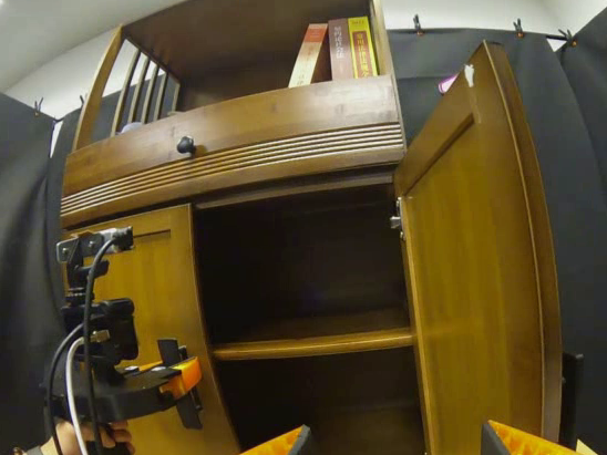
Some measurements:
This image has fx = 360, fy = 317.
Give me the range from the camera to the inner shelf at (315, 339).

~478 mm.

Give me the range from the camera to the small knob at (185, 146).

~460 mm.

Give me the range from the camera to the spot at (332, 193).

~480 mm.

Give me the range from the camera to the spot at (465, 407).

~220 mm.

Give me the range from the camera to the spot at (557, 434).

~105 mm.

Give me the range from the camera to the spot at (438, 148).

~235 mm.

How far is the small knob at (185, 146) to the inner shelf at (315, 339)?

~353 mm.

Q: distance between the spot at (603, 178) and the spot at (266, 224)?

~1032 mm.

